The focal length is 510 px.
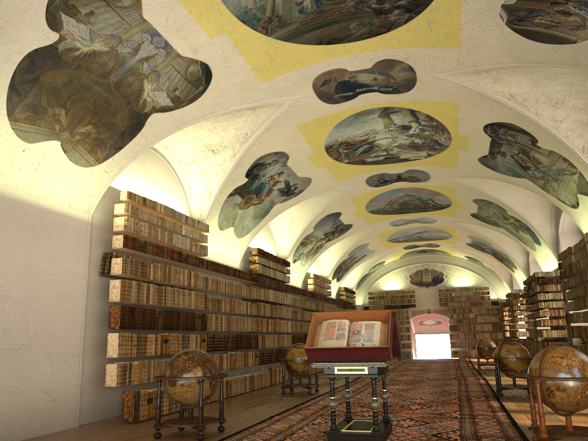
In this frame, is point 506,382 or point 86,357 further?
point 506,382

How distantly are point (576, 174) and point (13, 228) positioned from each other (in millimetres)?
12758

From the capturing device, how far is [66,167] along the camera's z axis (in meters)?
9.69

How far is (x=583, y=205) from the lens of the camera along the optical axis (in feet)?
45.6

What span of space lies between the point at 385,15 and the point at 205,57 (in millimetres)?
3542

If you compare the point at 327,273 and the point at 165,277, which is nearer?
the point at 165,277

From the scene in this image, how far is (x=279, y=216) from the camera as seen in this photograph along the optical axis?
21202 mm

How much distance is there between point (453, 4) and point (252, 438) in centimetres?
808

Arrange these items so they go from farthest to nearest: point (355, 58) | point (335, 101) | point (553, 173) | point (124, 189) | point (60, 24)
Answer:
point (553, 173) → point (335, 101) → point (124, 189) → point (355, 58) → point (60, 24)

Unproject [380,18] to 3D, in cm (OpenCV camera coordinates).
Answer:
(165, -402, 965)

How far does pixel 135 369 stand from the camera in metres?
10.8

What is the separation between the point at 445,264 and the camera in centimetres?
3724

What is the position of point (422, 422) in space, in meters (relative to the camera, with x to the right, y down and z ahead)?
(2.32, 3.48, 9.21)

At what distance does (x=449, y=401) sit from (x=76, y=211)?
939 centimetres

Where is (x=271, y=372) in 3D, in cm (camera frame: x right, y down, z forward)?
(-76, 488, 1746)

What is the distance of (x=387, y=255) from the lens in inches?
1391

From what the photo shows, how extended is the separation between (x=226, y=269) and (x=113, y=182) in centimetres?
502

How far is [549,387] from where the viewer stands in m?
6.90

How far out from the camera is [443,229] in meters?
28.5

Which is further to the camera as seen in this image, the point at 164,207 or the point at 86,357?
the point at 164,207

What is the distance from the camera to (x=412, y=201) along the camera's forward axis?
75.3 feet

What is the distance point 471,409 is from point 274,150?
8387 mm

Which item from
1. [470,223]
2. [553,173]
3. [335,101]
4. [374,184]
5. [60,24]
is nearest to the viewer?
[60,24]
